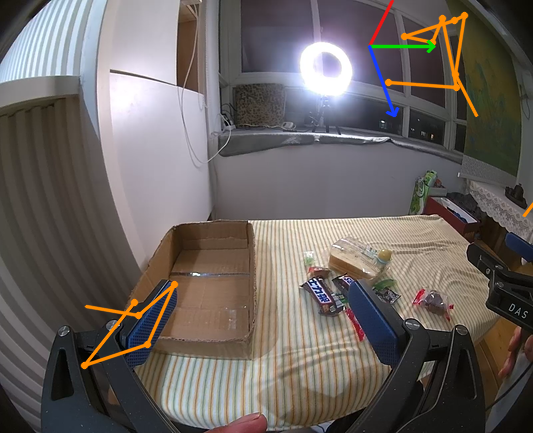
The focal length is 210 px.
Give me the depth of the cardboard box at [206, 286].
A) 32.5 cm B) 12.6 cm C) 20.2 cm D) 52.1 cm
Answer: A)
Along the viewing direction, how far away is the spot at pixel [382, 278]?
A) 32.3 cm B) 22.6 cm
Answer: A)
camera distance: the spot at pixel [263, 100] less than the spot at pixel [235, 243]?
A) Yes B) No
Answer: B)
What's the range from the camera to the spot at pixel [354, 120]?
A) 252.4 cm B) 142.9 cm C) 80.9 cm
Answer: B)
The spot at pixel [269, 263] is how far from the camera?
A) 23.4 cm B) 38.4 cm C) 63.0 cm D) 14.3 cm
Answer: B)
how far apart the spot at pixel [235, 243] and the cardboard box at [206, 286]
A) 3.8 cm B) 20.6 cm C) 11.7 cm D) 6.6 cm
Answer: C)
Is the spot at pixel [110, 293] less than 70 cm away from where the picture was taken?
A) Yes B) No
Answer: A)
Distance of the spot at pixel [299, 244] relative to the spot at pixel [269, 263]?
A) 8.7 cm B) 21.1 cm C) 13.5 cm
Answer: A)
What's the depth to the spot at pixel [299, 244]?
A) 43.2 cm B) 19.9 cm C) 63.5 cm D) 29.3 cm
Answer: A)
